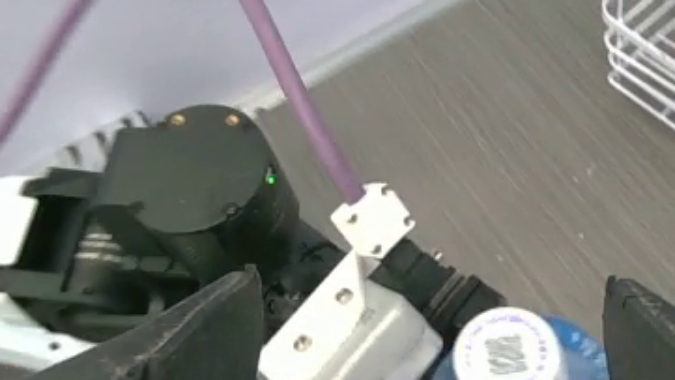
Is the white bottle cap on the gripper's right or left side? right
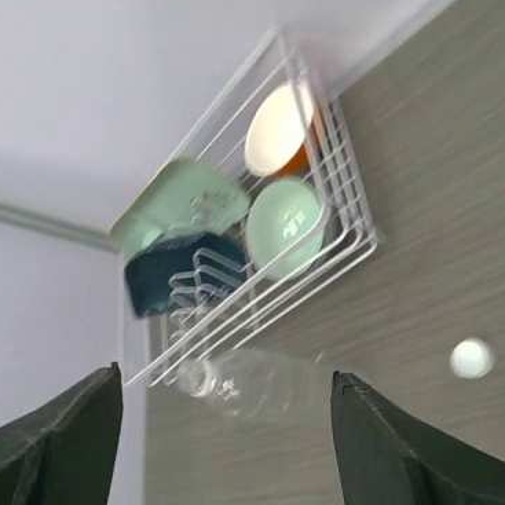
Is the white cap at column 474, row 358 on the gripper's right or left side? right
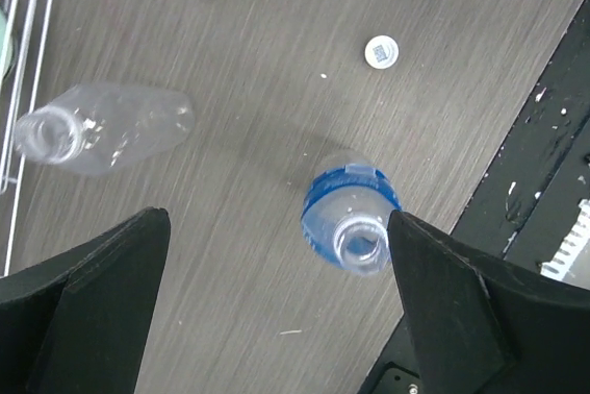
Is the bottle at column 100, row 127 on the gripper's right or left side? left
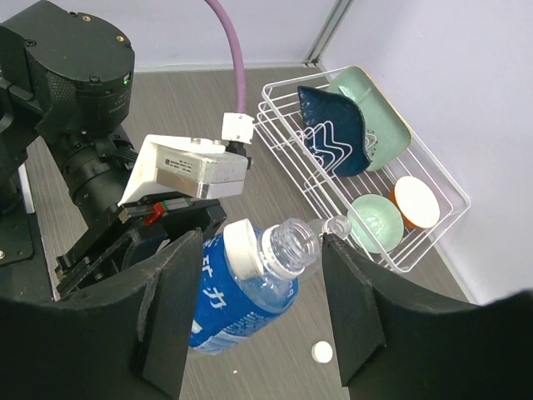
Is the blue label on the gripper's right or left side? left
